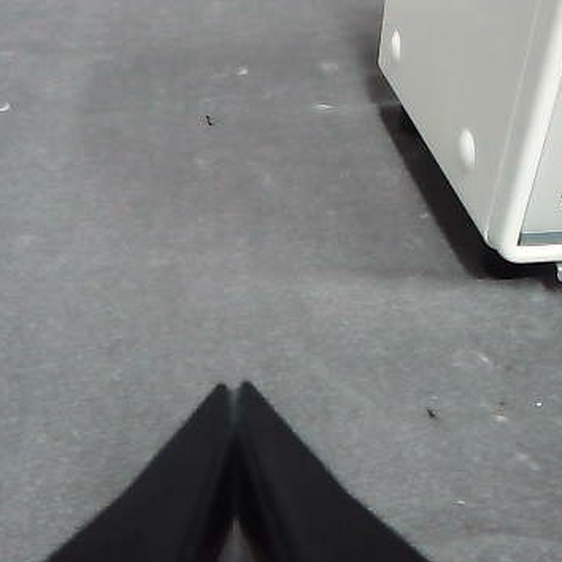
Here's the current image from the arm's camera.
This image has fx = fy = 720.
(1) How far is the oven at pixel (542,37) from the end effector fingertips?
Options: 5 inches | 12 inches | 8 inches
Solution: 8 inches
